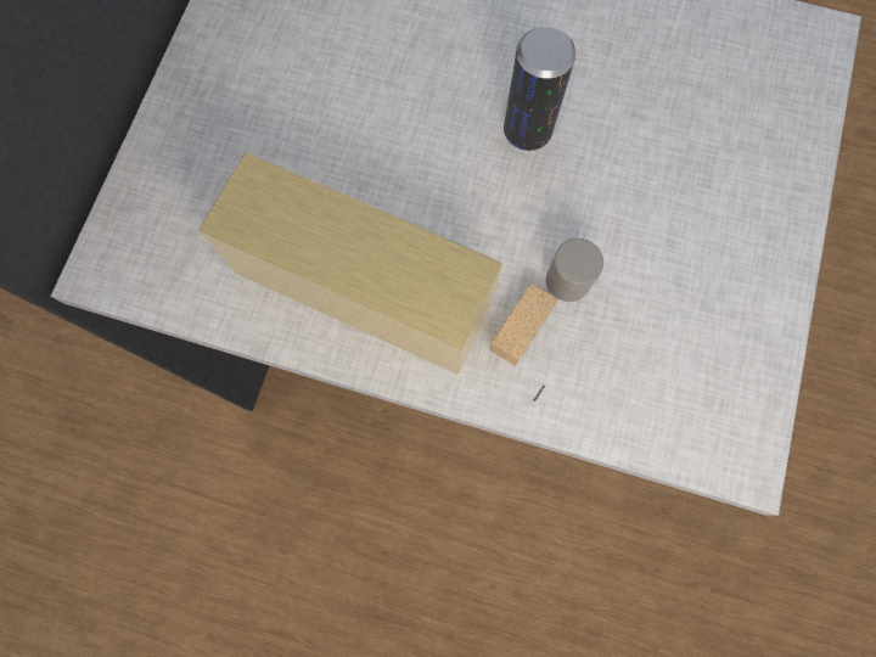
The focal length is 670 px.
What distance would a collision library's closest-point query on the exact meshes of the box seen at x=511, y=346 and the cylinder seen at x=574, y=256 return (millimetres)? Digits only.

10

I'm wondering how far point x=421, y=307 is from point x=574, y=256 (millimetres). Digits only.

164

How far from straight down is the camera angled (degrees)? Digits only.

15

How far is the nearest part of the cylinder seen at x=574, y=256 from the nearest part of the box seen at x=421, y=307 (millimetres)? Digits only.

57

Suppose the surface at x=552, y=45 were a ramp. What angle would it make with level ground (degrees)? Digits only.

0

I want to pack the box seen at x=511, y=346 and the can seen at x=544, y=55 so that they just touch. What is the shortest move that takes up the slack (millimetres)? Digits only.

155

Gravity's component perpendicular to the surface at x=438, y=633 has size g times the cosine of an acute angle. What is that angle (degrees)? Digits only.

0

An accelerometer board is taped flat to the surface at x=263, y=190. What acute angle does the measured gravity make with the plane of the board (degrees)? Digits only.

90

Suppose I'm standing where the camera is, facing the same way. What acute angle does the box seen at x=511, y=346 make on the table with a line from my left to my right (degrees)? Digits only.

56

